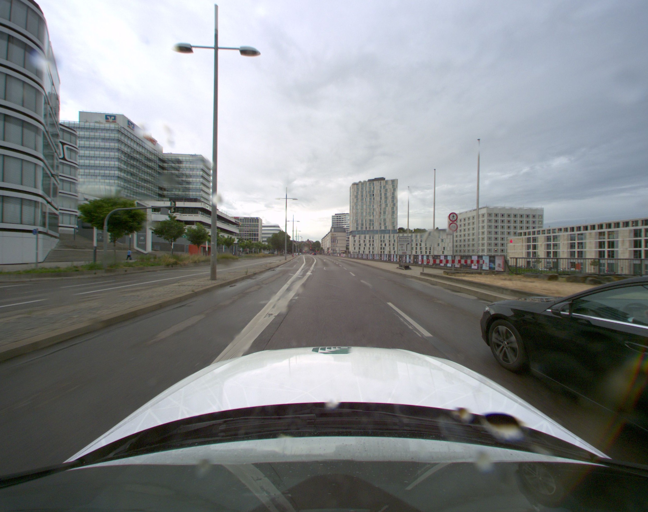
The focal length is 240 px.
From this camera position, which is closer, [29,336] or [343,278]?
[29,336]

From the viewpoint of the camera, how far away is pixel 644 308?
1926 millimetres

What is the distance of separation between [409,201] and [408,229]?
10.6 ft

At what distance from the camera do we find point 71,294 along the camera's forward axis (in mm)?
9343

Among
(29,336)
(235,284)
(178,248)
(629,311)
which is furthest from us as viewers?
(178,248)

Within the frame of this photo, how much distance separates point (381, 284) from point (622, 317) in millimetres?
9414

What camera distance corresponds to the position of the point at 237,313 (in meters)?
6.33

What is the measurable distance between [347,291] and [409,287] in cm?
287

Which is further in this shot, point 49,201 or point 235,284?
point 49,201

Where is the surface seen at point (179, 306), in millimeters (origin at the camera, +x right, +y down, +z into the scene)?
(-4394, 1506, 7158)

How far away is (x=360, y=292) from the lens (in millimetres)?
9323

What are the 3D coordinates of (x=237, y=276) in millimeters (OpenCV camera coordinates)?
(-5449, 1261, 14461)

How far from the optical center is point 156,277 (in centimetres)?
1634

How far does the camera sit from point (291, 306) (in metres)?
6.94

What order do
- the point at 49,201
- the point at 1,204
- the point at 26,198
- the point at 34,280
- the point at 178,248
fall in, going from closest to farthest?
the point at 34,280
the point at 1,204
the point at 26,198
the point at 49,201
the point at 178,248

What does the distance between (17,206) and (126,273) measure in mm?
12914

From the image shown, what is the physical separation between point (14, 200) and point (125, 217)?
430 inches

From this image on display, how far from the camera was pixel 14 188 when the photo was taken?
2174 centimetres

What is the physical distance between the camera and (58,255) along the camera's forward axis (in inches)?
1079

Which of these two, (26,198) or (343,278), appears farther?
(26,198)

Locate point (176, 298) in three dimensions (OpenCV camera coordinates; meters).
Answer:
(-4.89, 1.39, 7.78)

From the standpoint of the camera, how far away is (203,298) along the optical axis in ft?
26.2

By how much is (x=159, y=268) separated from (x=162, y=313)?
23.3 meters
